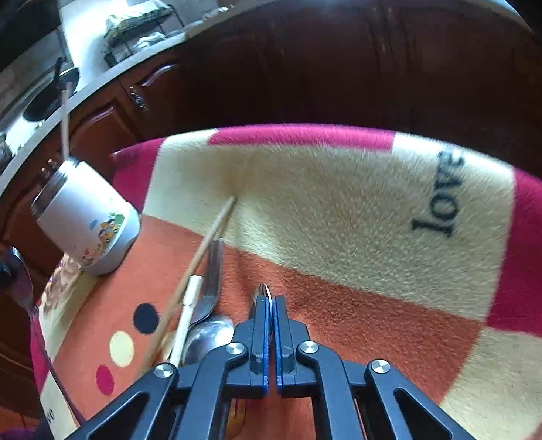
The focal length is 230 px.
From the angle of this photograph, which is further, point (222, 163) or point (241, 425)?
point (222, 163)

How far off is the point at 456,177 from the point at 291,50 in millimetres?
816

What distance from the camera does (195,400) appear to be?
0.048 metres

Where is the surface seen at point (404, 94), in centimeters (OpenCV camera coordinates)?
(43.4, -42.6, 57.2)

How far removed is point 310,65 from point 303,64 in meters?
0.028

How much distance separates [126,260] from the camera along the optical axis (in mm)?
220

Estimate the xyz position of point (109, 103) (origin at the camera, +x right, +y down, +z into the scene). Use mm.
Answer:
(-591, -461, 616)

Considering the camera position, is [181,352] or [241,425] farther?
[181,352]

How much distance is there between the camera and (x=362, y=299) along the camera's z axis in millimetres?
115

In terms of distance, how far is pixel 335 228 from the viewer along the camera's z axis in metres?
0.133

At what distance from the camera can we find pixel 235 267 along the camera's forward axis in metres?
0.161

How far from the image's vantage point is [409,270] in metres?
0.105

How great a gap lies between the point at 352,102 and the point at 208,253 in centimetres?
79.5

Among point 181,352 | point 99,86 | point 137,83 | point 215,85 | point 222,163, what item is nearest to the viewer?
point 181,352

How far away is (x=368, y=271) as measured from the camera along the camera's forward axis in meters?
0.117

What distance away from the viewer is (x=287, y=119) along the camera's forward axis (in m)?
0.950

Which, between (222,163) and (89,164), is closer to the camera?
(222,163)

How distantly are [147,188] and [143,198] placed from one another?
0.014m

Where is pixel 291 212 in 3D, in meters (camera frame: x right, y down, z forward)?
(0.014, -0.005, 0.152)

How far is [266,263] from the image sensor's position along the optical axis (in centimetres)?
15.0

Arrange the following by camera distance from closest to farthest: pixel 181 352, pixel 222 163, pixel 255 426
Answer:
1. pixel 255 426
2. pixel 181 352
3. pixel 222 163

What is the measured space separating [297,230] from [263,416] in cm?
11.8

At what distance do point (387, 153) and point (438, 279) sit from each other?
0.078 metres
